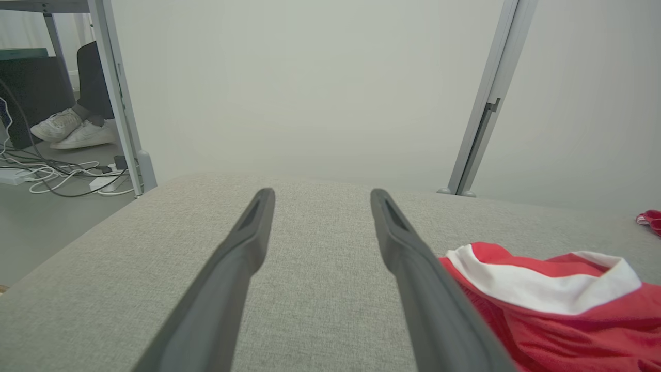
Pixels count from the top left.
Of the spot at (150,102) and the spot at (128,228), which has the smaller depth?

The spot at (128,228)

From where the camera sits, does the spot at (204,188) lie nearer than the spot at (138,330)? True or false?

False

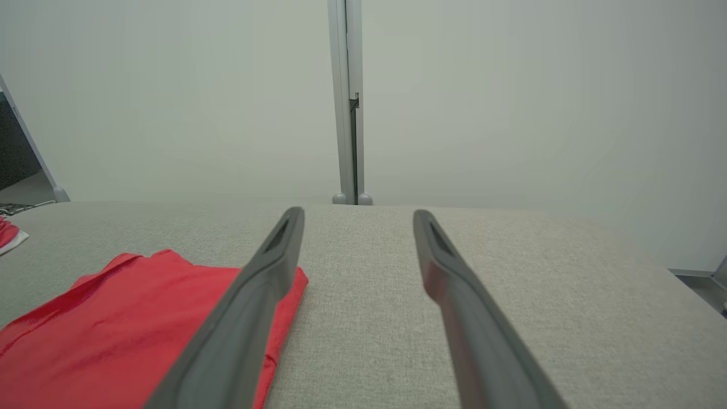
Of the spot at (105,173) and the spot at (381,270), which has the smaller depth?

The spot at (381,270)

From where the camera sits, does the spot at (609,242) lie nearer than the spot at (518,111)? True or false?

True

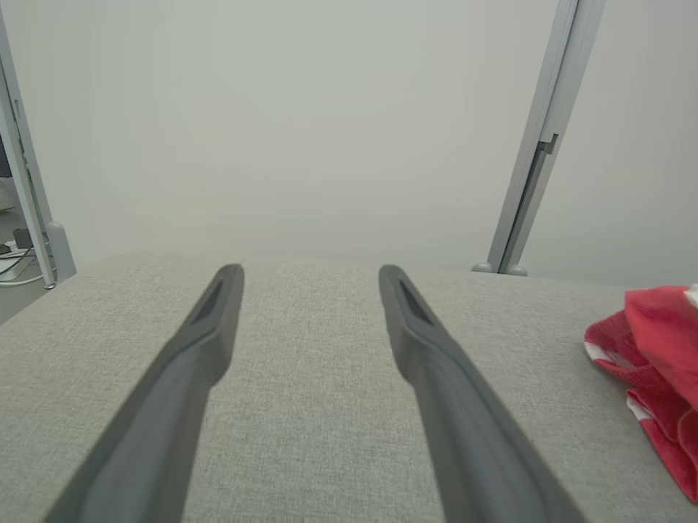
Of the spot at (137,435) and the spot at (501,227), which has the smaller depth?

The spot at (137,435)

From where the camera sits, does the spot at (239,88) lie nearer than the spot at (326,319)? True or false?

False

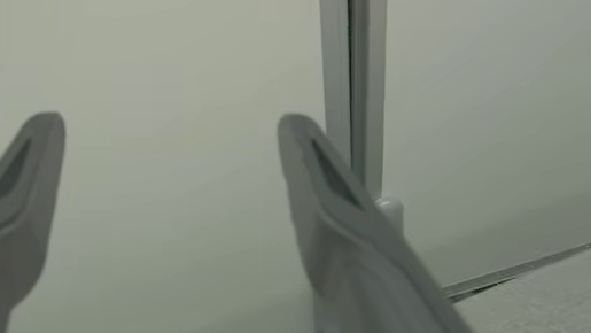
Of the spot at (163,95) and the spot at (452,64), which has the smaller depth?

The spot at (163,95)

From where the camera sits, does the spot at (429,215) lie nearer than the spot at (224,209)? True or false?

False

